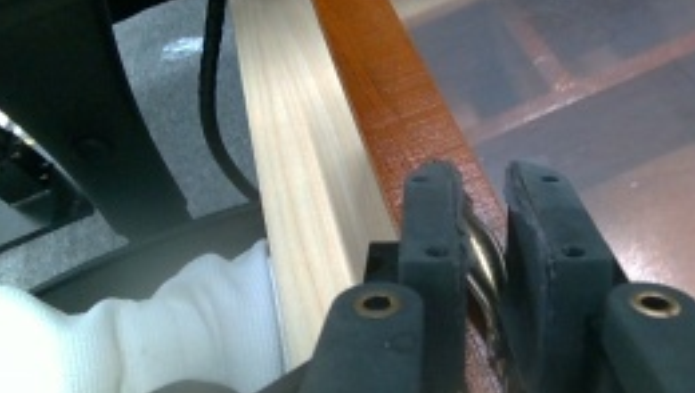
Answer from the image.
the white sleeve at (65, 388) depth from viewpoint	0.289 m
farther of point (525, 193) and point (303, 284)	point (303, 284)
closer one (point (36, 260), point (84, 175))	point (84, 175)
point (116, 322) or point (340, 263) in front	point (340, 263)
